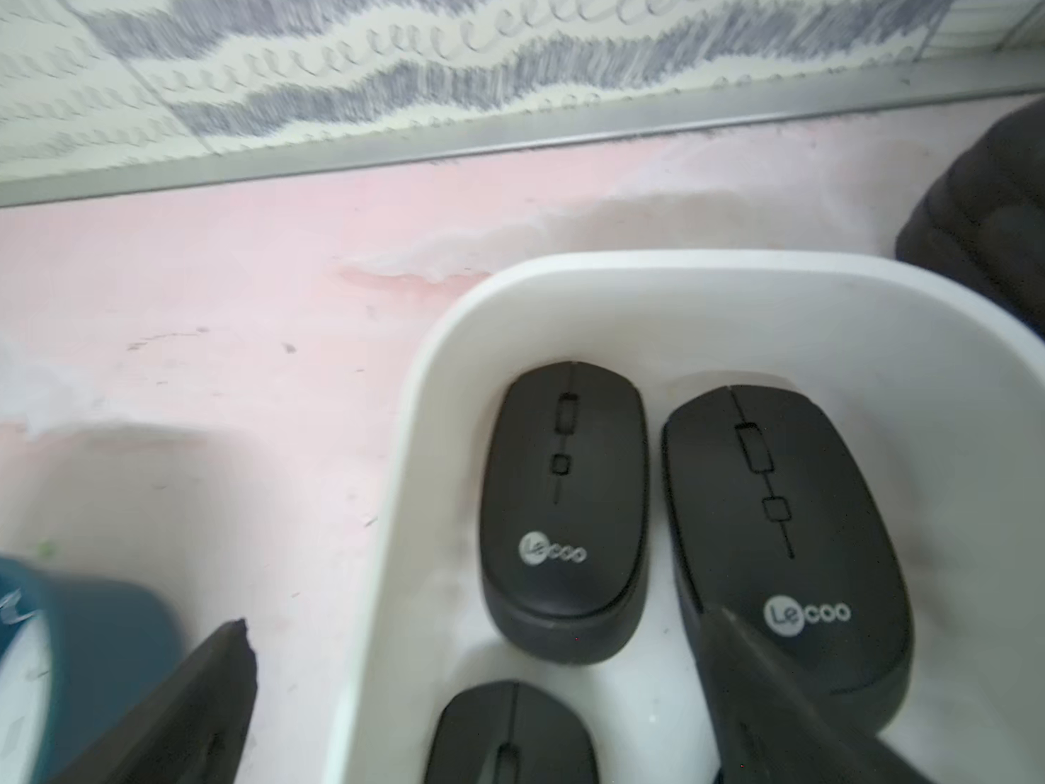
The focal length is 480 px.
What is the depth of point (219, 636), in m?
0.088
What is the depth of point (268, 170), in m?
0.321
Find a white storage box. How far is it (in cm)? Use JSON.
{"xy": [968, 421], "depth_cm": 12.4}
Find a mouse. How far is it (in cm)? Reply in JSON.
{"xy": [566, 468], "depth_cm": 16.2}
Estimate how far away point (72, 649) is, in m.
0.159
